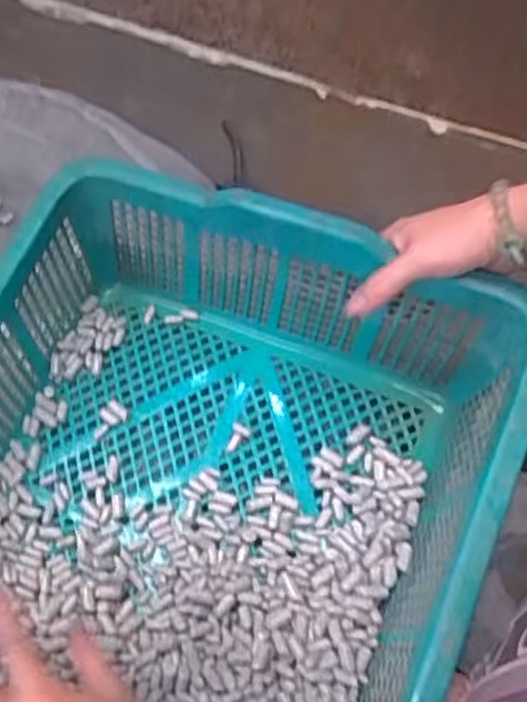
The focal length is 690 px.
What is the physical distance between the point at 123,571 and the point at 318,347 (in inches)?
9.72

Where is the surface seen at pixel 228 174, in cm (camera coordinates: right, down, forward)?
(-4.4, -17.9, 77.1)

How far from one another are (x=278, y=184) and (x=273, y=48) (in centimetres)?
41.3

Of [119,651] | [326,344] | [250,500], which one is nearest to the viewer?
[119,651]

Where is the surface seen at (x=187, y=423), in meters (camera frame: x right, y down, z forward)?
(-0.065, 0.062, 0.569)

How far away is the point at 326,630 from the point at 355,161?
0.507m

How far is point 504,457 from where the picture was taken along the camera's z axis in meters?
0.444

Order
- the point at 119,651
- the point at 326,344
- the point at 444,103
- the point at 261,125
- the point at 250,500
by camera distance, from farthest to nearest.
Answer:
the point at 444,103 → the point at 261,125 → the point at 326,344 → the point at 250,500 → the point at 119,651

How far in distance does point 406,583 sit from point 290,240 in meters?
0.256

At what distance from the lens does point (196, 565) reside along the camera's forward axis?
0.503m

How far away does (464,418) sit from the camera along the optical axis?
54.5 cm

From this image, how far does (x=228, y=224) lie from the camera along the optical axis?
529 millimetres

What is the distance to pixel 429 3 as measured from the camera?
47.05 inches

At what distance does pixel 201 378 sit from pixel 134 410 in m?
0.064

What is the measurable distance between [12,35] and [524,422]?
28.46 inches

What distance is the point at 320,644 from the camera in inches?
18.36

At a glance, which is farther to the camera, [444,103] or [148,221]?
[444,103]

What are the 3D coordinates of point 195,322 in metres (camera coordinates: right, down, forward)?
(-0.063, -0.022, 0.614)

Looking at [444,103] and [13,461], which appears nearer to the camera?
[13,461]

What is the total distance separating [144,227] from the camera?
1.875 feet

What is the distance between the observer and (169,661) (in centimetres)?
45.6

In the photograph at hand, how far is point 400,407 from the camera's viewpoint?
23.15 inches

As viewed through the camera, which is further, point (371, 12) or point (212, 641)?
point (371, 12)
